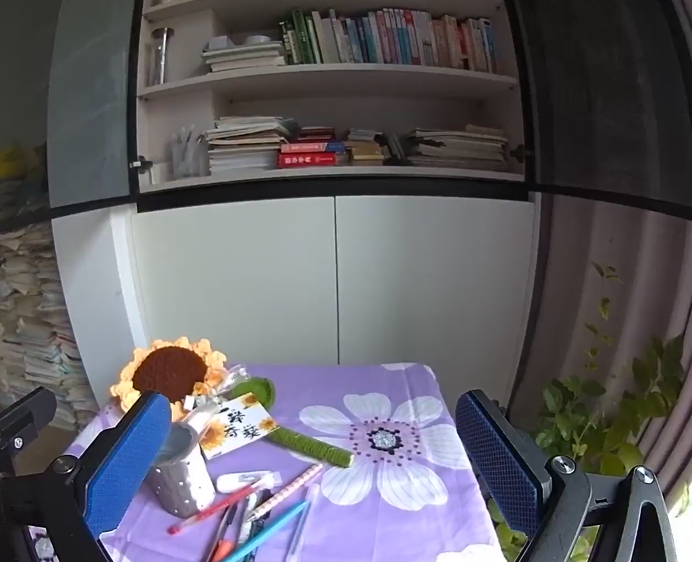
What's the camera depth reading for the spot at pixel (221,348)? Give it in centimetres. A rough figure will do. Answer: Approximately 85 centimetres.
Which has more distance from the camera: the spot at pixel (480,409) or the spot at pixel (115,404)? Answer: The spot at pixel (115,404) is further.
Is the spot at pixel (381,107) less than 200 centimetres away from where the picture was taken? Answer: yes
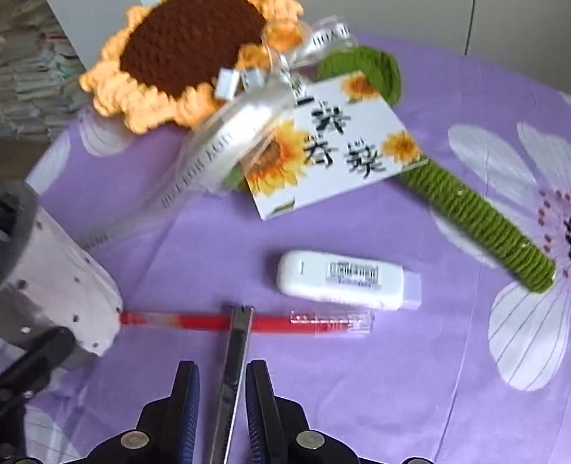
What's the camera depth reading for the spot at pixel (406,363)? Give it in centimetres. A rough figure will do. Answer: Approximately 17 centimetres.
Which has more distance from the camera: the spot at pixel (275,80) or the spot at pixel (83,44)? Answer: The spot at pixel (83,44) is further.
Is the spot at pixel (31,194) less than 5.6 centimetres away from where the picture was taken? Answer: no
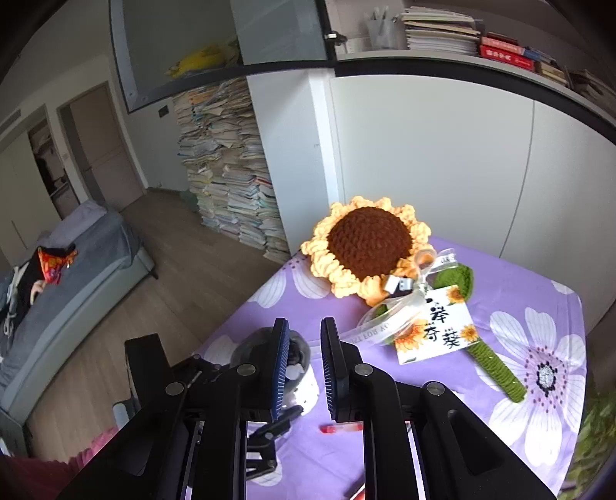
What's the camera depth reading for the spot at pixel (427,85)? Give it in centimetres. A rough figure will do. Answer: Approximately 37 centimetres.
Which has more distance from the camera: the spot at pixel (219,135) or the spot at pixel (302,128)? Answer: The spot at pixel (219,135) is further.
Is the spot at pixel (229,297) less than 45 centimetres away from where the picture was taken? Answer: no
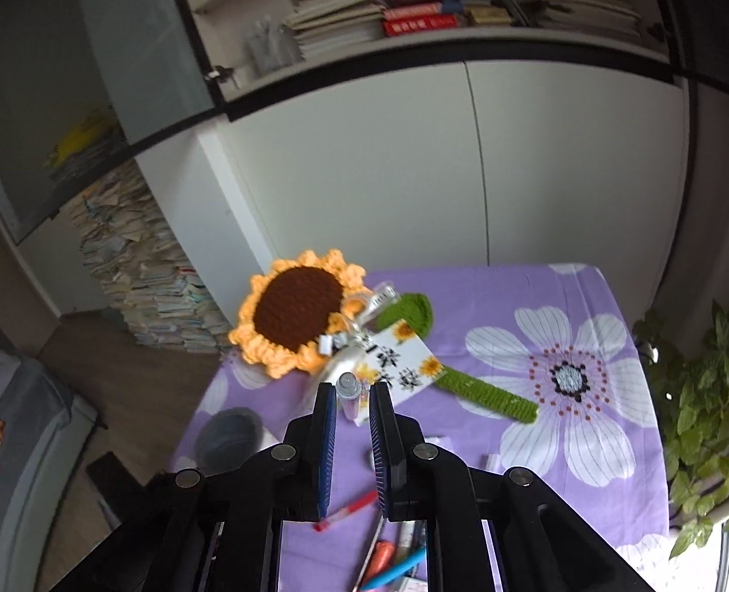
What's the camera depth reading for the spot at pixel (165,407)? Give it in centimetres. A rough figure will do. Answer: Approximately 107 centimetres.
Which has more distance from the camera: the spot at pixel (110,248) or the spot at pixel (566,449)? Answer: The spot at pixel (110,248) is further.
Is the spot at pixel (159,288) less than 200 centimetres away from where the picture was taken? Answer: yes
